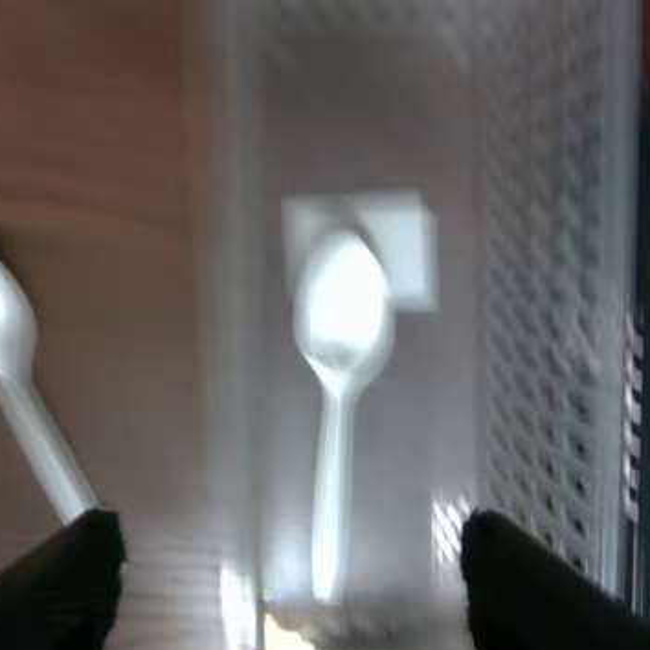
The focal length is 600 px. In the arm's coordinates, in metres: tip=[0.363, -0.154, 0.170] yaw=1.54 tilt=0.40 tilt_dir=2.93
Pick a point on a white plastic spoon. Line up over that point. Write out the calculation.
White plastic spoon: at (344, 320)
Where the gripper would land: (253, 378)
Error right in the picture ≈ 0.041 m
Error up in the picture ≈ 0.027 m
Picture right, in the arm's axes = (cos(yaw), sin(yaw)) = (cos(1.54), sin(1.54)) = (0.031, 1.000)
Picture up, in the arm's axes = (-sin(yaw), cos(yaw)) = (-1.000, 0.031)
Move = error right × picture right + error up × picture up = 0.041 × (0.031, 1.000) + 0.027 × (-1.000, 0.031) = (-0.026, 0.042) m
New position = tip + move = (0.363, -0.154) + (-0.026, 0.042) = (0.337, -0.112) m
Length of the move = √((-0.026)² + 0.042²) = 0.049 m
Lined up before moving (within 0.02 m)? 0.049 ≥ 0.02, so no
